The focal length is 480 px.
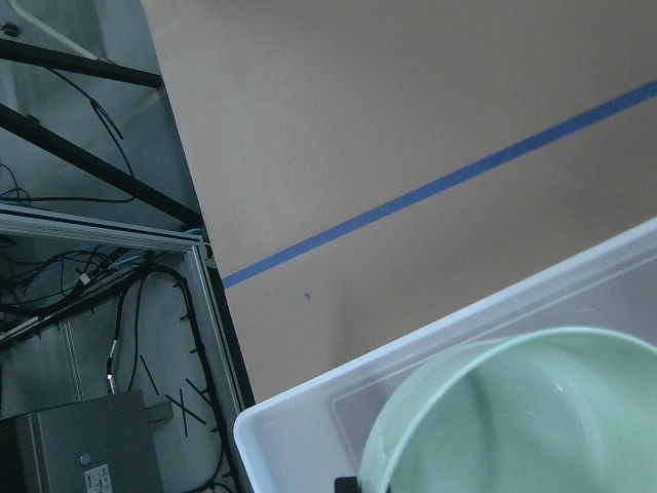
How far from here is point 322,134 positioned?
0.399 m

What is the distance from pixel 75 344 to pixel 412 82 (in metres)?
1.521

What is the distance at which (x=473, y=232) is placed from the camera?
33.9 cm

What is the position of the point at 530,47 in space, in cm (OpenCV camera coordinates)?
(14.1, -14.1, 33.3)

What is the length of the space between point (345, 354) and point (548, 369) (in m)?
0.193

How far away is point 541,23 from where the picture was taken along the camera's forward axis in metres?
0.332

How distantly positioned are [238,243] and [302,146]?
0.103m

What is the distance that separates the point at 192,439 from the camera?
4.273 ft

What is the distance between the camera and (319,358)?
38.3cm

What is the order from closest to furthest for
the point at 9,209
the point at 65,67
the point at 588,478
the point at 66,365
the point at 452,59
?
1. the point at 588,478
2. the point at 452,59
3. the point at 9,209
4. the point at 65,67
5. the point at 66,365

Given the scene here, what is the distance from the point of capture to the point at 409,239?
359 mm

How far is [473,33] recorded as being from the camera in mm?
351

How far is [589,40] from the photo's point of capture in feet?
1.041

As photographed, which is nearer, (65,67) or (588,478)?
(588,478)

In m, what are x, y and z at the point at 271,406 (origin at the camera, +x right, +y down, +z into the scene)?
(-0.033, 0.091, 0.278)

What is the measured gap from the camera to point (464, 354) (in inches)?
6.92

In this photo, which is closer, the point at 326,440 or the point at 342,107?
the point at 326,440

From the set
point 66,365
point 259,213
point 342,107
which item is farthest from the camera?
point 66,365

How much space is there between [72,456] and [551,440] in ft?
3.662

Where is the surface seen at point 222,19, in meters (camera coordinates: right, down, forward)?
(-0.102, -0.220, 0.456)

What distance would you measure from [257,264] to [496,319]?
0.201m

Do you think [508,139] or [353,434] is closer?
[508,139]

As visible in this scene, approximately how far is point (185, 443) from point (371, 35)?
124.2 centimetres
